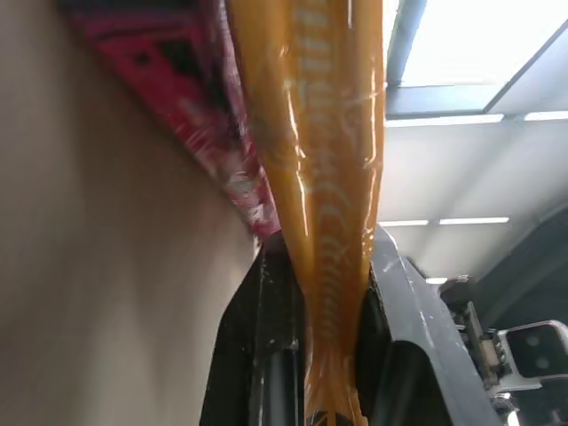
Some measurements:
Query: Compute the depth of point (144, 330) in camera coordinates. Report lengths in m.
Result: 0.100 metres
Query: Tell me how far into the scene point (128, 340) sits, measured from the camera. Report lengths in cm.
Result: 9.3 centimetres
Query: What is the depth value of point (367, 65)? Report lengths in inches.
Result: 2.1 inches
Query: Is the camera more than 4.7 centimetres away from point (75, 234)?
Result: Yes
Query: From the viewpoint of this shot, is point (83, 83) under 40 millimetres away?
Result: No
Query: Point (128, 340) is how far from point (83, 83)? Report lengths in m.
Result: 0.065 metres
